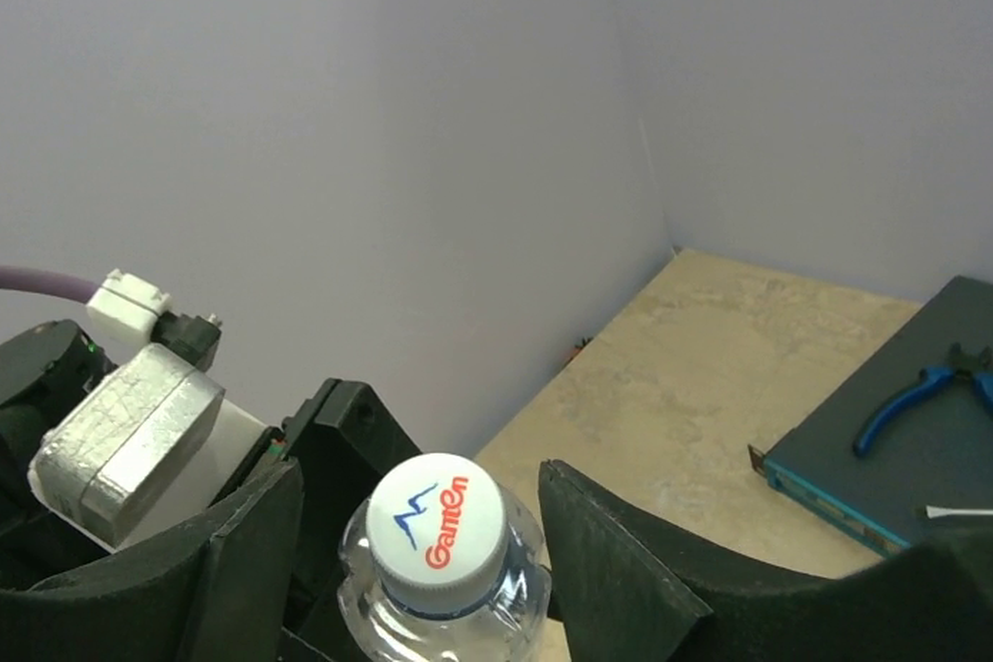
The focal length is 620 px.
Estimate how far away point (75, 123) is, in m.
0.487
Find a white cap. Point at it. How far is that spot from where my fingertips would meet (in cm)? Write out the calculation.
Where the fingertips would meet: pixel (419, 479), depth ≈ 14.6 cm
White cap: pixel (437, 512), depth ≈ 14.0 cm
Forward = object depth - fingertip depth = 14.0 - 14.6 = -0.6 cm
Right of the fingertips ≈ 0.4 cm
Down from the fingertips ≈ 0.6 cm
Total distance = √(forward² + right² + down²) = √((-0.6)² + 0.4² + 0.6²) = 0.9 cm
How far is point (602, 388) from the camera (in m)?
0.778
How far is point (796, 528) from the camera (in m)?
0.557
